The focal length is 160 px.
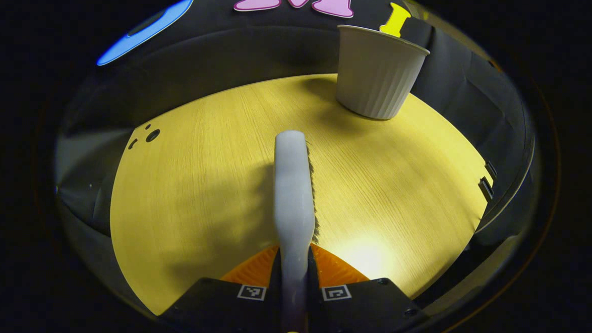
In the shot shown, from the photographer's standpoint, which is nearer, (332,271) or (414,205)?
(332,271)

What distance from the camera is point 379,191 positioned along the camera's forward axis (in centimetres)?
20.9

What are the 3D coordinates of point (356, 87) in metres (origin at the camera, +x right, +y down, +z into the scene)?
(0.119, -0.178, 0.267)

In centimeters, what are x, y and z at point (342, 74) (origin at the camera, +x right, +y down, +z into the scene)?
(9.4, -21.3, 27.1)

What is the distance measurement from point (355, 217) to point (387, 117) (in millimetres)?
266

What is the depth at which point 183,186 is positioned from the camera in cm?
19.7

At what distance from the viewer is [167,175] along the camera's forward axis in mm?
204

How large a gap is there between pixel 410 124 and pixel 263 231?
411mm

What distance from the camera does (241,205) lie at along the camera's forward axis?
19.0 cm

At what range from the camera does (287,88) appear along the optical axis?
373mm

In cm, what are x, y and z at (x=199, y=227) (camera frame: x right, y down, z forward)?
(-12.4, 8.8, 16.7)

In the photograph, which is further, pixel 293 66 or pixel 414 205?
pixel 293 66

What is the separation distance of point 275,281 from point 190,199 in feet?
0.59

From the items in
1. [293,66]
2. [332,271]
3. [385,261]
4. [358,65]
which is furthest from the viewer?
[293,66]

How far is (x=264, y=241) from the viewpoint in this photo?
0.542 ft

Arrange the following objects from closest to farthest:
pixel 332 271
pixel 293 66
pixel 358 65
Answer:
pixel 332 271, pixel 358 65, pixel 293 66

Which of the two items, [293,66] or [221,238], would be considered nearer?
[221,238]

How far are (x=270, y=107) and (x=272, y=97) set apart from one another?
0.155ft

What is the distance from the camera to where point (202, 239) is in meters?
0.16

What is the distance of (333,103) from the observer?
334 millimetres

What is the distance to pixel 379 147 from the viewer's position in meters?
0.26

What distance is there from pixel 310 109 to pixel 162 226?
357 millimetres

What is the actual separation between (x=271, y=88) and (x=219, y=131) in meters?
0.21
